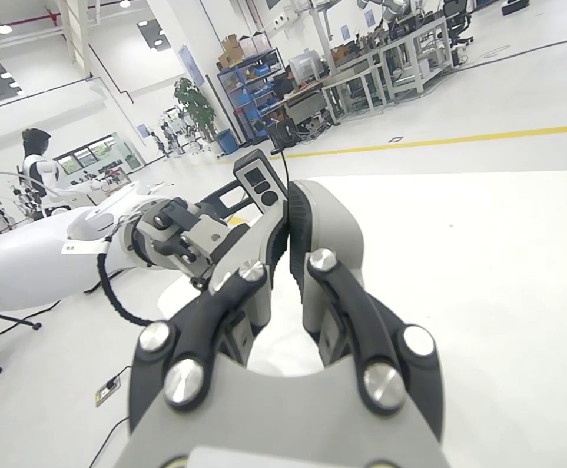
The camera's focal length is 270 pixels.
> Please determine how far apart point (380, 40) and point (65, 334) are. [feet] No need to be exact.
16 feet
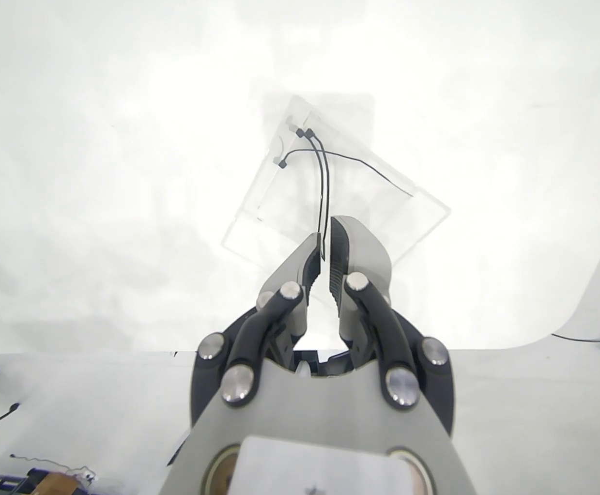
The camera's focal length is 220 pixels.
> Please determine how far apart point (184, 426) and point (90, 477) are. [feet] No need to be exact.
7 feet
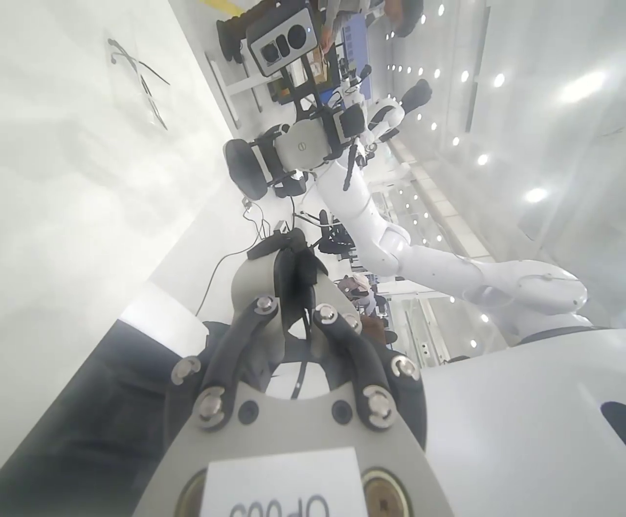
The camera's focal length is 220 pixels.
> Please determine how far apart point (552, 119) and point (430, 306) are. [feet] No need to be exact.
12 feet
